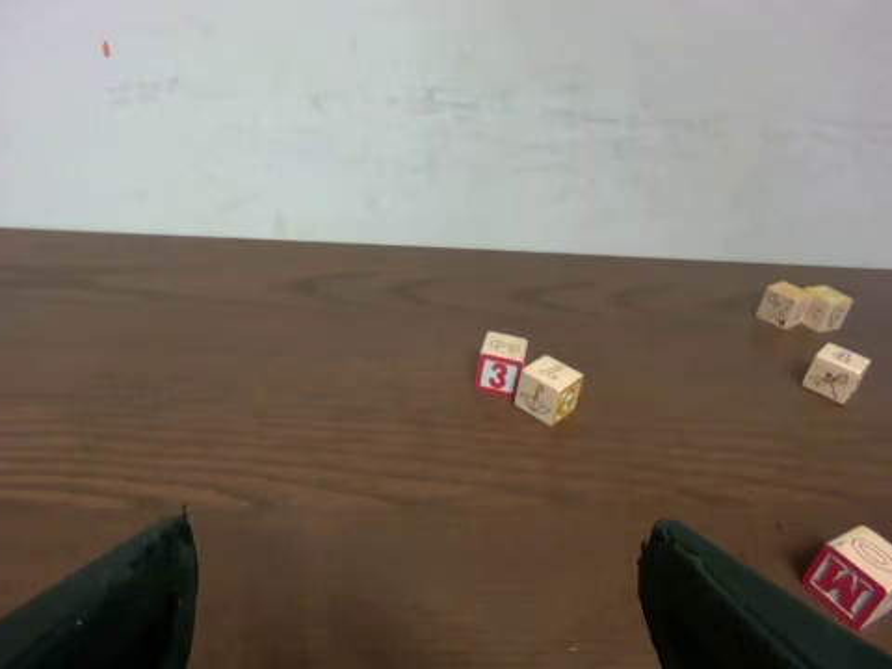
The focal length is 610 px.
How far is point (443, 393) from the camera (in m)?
0.413
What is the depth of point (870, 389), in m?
0.463
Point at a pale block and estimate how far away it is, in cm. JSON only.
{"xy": [835, 374], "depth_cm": 43.6}
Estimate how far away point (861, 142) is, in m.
0.605
